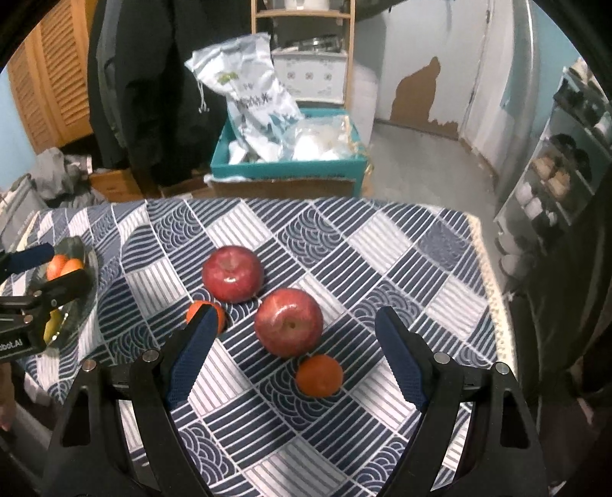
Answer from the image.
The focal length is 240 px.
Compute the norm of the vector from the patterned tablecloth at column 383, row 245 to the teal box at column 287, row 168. Around 10.7 inches.
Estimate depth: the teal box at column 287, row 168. Around 19.2 inches.
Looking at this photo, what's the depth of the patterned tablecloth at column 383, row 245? Around 12.9 inches.
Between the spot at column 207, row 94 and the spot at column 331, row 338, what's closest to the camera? The spot at column 331, row 338.
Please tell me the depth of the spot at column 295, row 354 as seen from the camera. Around 8.6 inches.
